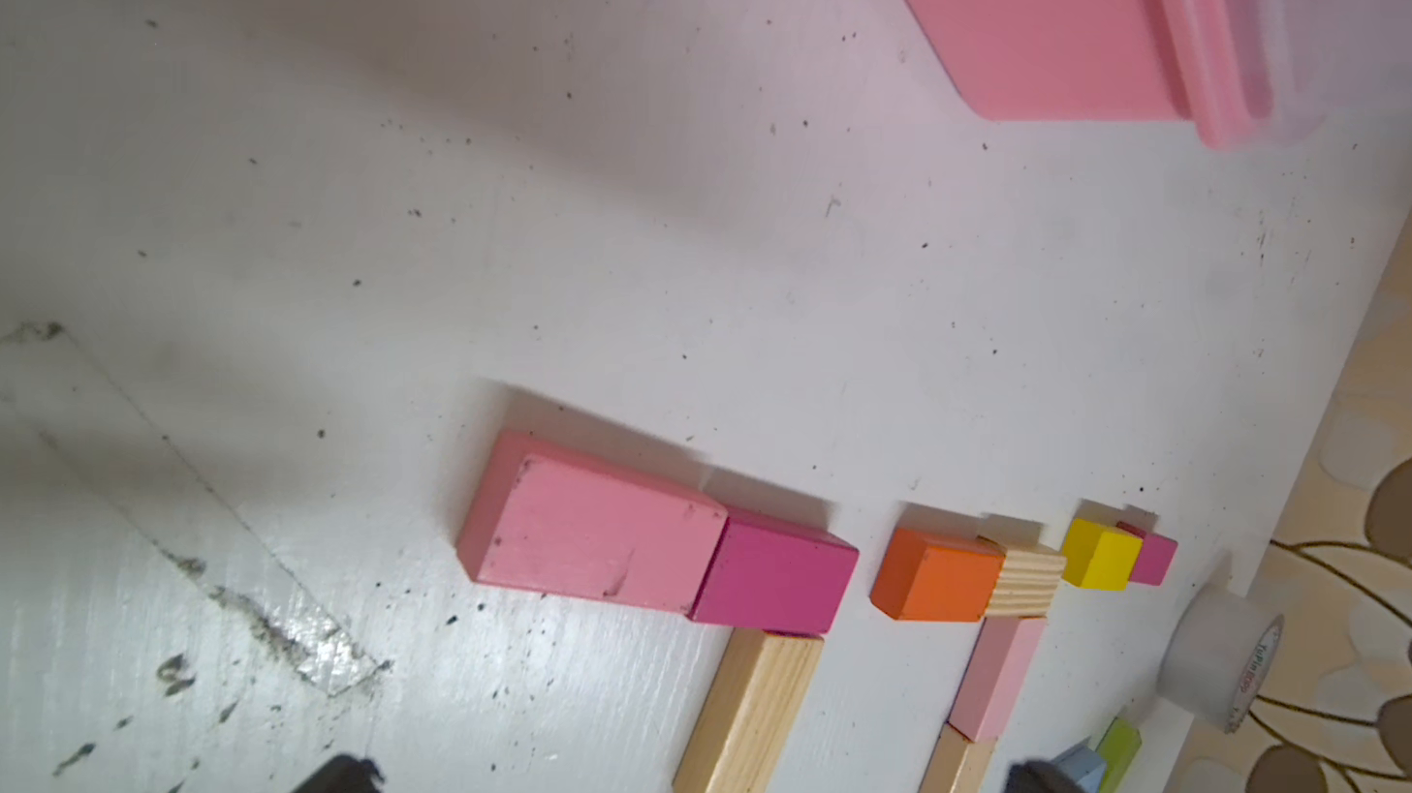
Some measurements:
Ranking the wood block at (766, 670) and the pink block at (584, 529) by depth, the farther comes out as the wood block.
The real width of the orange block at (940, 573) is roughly 3.2 centimeters.
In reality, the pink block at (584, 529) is 3.0 centimeters wide.
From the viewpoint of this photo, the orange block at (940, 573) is 24.0 centimeters away.
